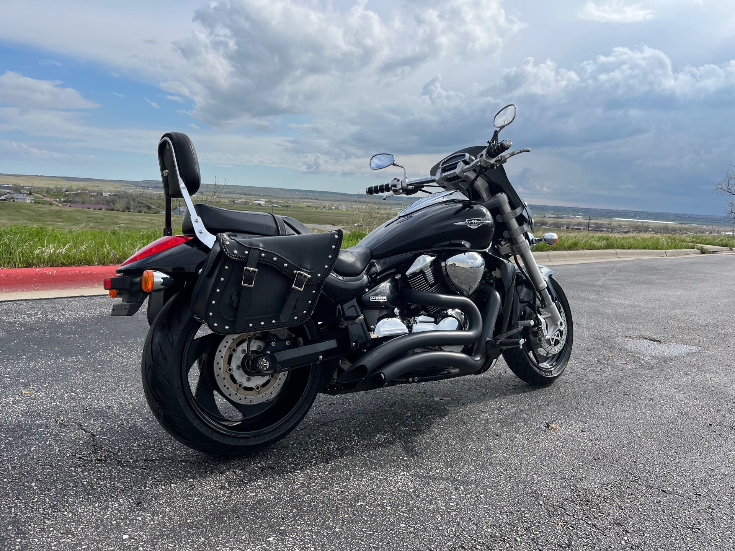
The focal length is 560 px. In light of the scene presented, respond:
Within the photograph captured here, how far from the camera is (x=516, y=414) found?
337cm

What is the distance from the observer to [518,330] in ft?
11.5

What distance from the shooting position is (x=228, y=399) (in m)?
2.63

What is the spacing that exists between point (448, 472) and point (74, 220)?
357 inches

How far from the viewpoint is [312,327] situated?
2.74 meters

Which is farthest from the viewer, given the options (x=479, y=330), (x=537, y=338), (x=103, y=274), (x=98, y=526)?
(x=103, y=274)

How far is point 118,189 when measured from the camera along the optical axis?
13.6m

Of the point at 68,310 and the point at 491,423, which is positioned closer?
the point at 491,423

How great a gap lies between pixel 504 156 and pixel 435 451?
170 cm

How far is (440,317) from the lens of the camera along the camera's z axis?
10.2 ft

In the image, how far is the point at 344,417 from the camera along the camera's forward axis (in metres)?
3.21

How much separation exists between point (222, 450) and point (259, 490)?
271 millimetres

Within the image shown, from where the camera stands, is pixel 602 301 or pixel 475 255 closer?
pixel 475 255

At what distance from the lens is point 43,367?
3.69 metres

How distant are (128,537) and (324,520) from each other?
0.71 m

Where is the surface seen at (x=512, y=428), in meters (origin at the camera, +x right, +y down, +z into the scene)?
(0.82, 0.86, 3.15)

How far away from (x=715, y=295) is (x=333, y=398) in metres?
7.08

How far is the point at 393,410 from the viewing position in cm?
335

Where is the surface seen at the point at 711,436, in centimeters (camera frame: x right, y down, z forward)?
(194, 91, 317)

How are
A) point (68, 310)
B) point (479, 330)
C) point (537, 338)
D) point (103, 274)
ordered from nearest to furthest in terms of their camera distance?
point (479, 330), point (537, 338), point (68, 310), point (103, 274)

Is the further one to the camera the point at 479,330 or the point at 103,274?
the point at 103,274

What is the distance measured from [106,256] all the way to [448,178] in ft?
16.9

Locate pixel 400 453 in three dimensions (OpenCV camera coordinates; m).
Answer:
(0.17, 0.89, 2.80)
